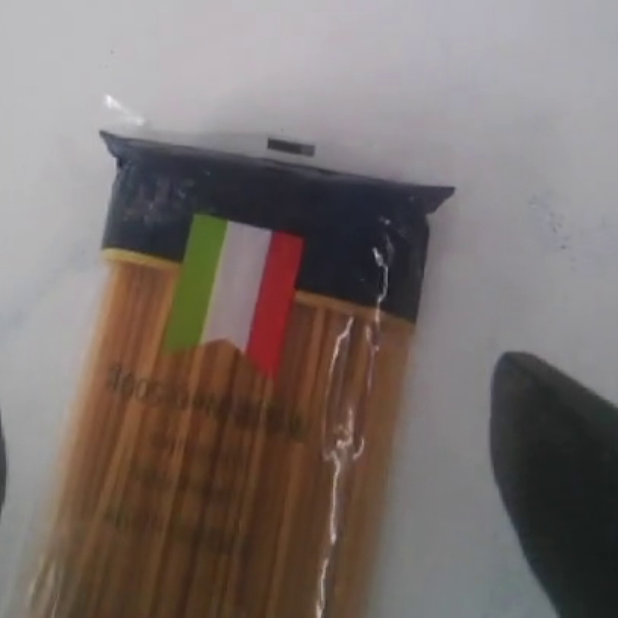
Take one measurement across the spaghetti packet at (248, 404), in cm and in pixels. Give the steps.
Actual size ≈ 7.9 cm
Endpoints: (85, 378), (393, 427)
Size in the image = √((393 − 85)² + (427 − 378)²) = 312 px
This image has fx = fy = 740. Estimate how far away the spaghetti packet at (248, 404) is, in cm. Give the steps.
Distance from the camera = focal length × actual size / size in the image = 740 × 7.9 / 312 = 18.7 cm
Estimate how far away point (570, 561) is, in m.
0.10
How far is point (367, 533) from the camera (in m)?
0.19
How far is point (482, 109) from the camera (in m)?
0.22
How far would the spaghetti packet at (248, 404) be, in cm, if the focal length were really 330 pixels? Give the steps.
Distance from the camera = focal length × actual size / size in the image = 330 × 7.9 / 312 = 8.4 cm
